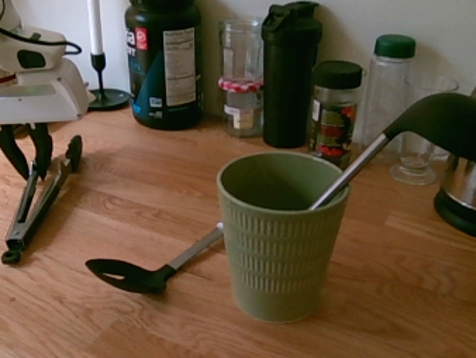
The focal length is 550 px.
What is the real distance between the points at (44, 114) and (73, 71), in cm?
6.9
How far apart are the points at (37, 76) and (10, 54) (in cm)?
3.9
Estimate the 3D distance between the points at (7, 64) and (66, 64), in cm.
7.2
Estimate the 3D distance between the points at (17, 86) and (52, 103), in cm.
4.7
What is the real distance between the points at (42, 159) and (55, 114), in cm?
8.2
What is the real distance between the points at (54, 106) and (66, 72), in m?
0.049
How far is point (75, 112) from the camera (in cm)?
70.8
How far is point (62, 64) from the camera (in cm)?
68.7
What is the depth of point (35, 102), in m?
0.703
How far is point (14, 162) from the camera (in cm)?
77.2
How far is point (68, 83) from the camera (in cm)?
68.0
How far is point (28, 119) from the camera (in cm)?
71.9
